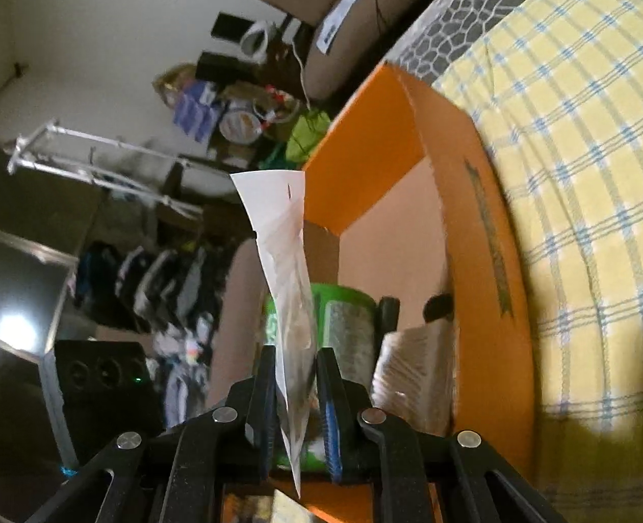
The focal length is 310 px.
distance camera pixel (97, 108)
Report lengths in cm.
Somewhere near 156.4 centimetres.
distance camera pixel (30, 357)
Report lengths in cm.
Somewhere near 105.8 centimetres.
distance camera pixel (514, 146)
Report lengths in cm.
Somewhere near 19.0 centimetres.
distance camera pixel (490, 300)
Report lengths in cm.
Somewhere near 12.2 centimetres.
distance camera pixel (349, 392)
Report lengths in cm.
Somewhere near 9.6 centimetres.
distance camera pixel (417, 202)
Report lengths in cm.
Somewhere near 28.3 centimetres.
